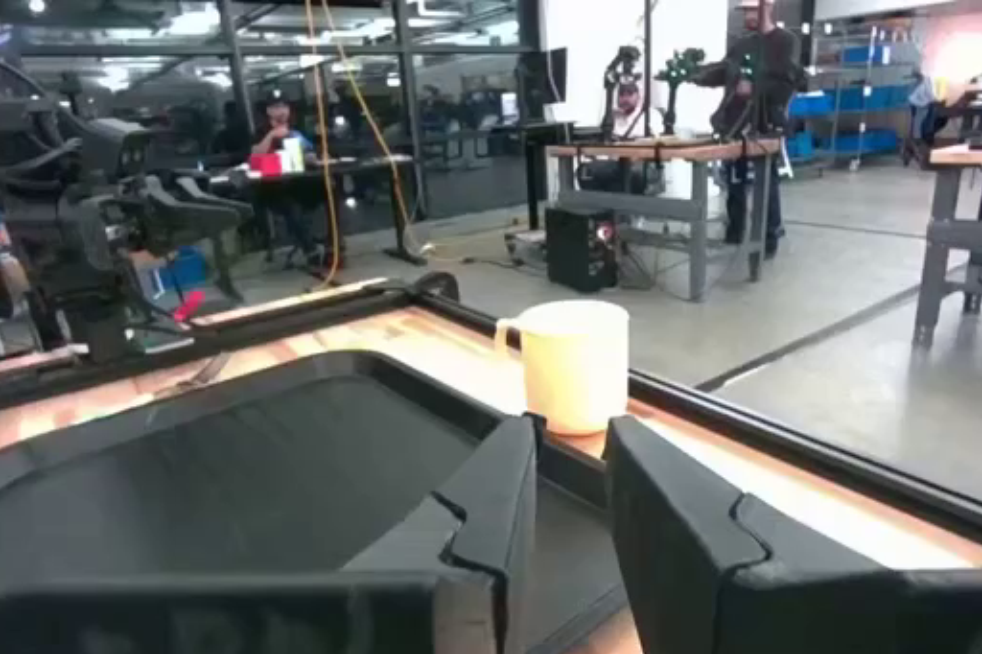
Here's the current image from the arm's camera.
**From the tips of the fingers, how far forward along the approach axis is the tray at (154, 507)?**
26.9 centimeters or so.

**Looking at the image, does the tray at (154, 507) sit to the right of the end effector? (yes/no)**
no

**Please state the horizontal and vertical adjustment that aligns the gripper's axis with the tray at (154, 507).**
Move 27.1 centimeters left and 20.5 centimeters down.

